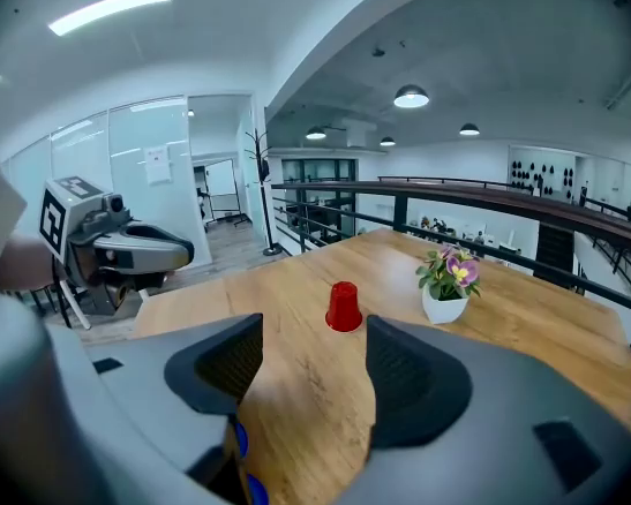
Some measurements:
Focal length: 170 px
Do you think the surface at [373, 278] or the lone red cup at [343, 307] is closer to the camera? lone red cup at [343, 307]
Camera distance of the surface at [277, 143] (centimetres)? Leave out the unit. 426.6
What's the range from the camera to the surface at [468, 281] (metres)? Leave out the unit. 0.222
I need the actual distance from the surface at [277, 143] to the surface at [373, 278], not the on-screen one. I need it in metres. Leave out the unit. 5.055
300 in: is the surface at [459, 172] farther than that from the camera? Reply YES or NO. NO
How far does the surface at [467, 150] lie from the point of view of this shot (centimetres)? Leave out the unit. 339.5
